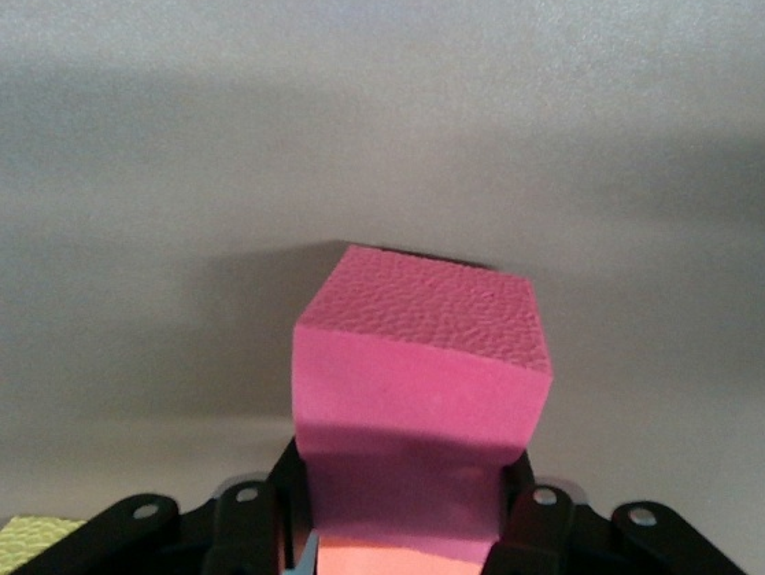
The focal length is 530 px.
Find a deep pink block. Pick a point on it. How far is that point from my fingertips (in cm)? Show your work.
Where the fingertips would meet: at (409, 466), depth ≈ 16.4 cm
Deep pink block: at (421, 368), depth ≈ 11.9 cm
Ahead = object depth - fingertip depth = 11.9 - 16.4 = -4.5 cm
Right of the fingertips ≈ 0.6 cm
Down from the fingertips ≈ -3.9 cm
Distance = √(ahead² + right² + down²) = √((-4.5)² + 0.6² + (-3.9)²) = 6.0 cm
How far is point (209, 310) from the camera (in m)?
0.186
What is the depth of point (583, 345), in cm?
20.5
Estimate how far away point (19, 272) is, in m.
0.175
